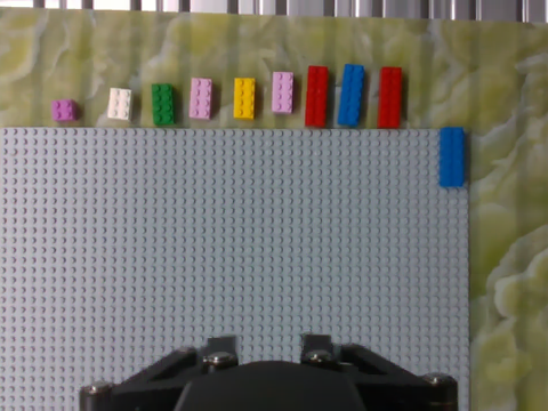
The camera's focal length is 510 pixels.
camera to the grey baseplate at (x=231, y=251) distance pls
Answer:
41.9 cm
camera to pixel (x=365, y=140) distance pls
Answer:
42.0 cm
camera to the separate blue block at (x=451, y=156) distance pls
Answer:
41.2 cm
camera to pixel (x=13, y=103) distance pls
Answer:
42.2 cm
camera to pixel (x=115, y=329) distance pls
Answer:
42.0 cm
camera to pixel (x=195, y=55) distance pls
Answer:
42.3 cm
